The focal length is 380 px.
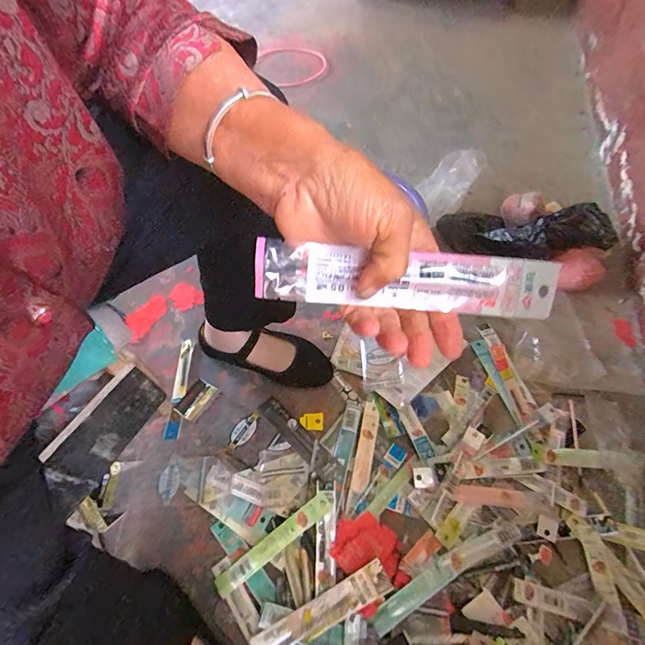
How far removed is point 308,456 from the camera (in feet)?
1.856

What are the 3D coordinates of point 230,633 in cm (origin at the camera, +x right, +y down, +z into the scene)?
(-11.3, 37.9, 46.8)

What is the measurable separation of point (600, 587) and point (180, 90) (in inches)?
27.75

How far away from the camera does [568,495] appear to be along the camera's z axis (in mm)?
555

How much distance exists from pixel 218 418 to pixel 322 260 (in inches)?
18.44

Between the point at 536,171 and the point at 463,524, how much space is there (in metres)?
0.992

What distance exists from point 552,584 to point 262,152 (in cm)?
62.1

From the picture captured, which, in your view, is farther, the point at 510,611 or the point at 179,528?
the point at 179,528

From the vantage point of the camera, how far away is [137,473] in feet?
1.876

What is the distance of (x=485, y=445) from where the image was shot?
57.5cm

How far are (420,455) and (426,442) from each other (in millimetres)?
22

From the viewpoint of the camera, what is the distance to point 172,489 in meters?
0.557

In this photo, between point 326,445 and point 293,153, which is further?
point 326,445

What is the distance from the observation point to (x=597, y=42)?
1416mm

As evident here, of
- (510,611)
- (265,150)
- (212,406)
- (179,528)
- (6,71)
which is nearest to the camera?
(6,71)

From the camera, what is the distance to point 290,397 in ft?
2.053

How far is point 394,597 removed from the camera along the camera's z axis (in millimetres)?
471

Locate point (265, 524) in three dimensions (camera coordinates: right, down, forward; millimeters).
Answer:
(-78, 277, 525)

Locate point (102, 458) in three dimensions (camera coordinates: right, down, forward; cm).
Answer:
(-29.8, 18.4, 51.9)

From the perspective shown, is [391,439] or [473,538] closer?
[473,538]

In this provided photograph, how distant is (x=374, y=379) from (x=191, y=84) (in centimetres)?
49.3

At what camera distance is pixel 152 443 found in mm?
604

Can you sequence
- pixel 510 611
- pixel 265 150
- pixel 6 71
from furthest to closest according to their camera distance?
pixel 510 611 → pixel 265 150 → pixel 6 71
